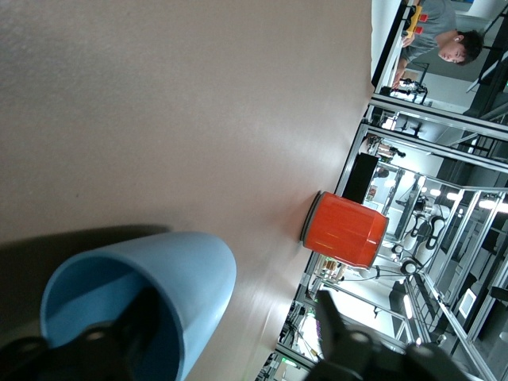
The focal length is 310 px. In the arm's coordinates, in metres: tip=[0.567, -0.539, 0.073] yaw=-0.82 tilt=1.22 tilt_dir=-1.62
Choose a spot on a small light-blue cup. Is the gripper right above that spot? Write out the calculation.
Small light-blue cup: at (189, 266)
Where the gripper would land: (215, 299)
Error right in the image ≈ 0.001 m
Error up in the image ≈ 0.024 m
Image right, in the arm's axes = (cos(yaw), sin(yaw)) = (cos(-0.82), sin(-0.82)) = (0.682, -0.731)
Image up, in the arm's axes = (-sin(yaw), cos(yaw)) = (0.731, 0.682)
Move = error right × image right + error up × image up = 0.001 × (0.682, -0.731) + 0.024 × (0.731, 0.682) = (0.018, 0.016) m
Target = tip + move = (0.567, -0.539) + (0.018, 0.016) = (0.585, -0.523) m
Distance to move = √(0.018² + 0.016²) = 0.024 m
Lined up (within 0.02 m)? 0.024 ≥ 0.02, so no
